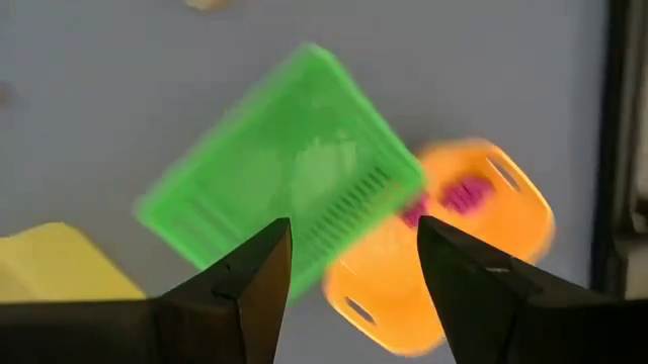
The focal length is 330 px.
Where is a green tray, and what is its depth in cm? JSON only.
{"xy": [302, 158], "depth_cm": 25.8}
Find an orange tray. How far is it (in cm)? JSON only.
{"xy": [377, 293], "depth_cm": 29.0}
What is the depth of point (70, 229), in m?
0.26
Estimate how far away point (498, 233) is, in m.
0.26
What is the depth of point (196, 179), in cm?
25.1
